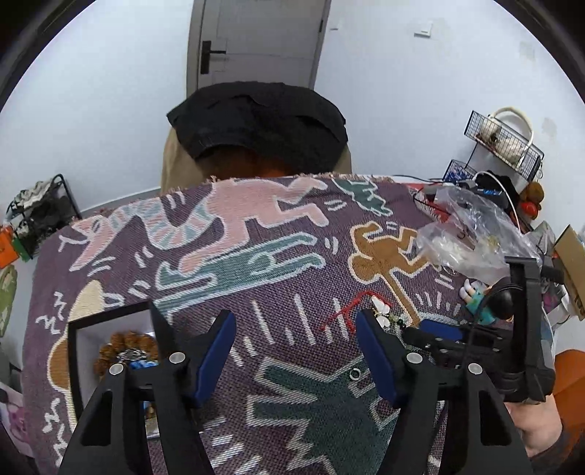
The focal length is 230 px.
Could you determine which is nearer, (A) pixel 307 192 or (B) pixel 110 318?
(B) pixel 110 318

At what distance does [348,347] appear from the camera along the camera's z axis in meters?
0.222

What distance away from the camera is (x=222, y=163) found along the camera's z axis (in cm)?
50.3

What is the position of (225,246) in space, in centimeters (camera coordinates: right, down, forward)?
(-9.2, -1.0, 29.1)

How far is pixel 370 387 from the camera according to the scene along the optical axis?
0.631ft

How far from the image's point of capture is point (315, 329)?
0.761 feet

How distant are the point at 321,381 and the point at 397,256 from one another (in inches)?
8.77

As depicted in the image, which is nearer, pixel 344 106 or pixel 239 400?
pixel 239 400

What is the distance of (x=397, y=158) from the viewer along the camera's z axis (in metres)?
0.926

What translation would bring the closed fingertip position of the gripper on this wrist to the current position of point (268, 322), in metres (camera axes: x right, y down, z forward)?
(-0.027, 0.038, 0.099)

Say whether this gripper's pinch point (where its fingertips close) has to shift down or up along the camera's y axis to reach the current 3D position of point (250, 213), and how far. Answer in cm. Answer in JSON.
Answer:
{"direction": "up", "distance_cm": 9.8}

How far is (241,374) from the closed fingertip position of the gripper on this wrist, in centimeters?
11.0

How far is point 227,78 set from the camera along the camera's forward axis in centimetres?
105.5

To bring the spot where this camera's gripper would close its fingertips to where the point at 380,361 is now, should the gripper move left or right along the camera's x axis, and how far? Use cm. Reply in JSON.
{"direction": "right", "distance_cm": 3.3}

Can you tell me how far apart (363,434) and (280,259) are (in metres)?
0.229

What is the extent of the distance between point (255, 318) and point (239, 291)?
3.9 cm

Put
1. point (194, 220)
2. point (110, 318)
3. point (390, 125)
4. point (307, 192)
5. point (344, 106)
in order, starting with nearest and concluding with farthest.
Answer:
1. point (110, 318)
2. point (194, 220)
3. point (307, 192)
4. point (390, 125)
5. point (344, 106)

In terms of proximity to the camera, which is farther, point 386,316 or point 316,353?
point 386,316

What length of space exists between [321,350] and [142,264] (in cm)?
24.7

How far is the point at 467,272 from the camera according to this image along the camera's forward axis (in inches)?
10.47

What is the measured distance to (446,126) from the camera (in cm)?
62.6

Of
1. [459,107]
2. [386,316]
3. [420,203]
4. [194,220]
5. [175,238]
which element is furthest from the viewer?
[459,107]

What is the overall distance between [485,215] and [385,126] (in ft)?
2.716

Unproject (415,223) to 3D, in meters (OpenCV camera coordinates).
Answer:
(0.241, -0.062, 0.398)

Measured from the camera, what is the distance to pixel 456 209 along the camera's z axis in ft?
1.075

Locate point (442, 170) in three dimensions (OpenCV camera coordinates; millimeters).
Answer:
(600, -340, 724)

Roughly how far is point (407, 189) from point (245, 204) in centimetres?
37.1
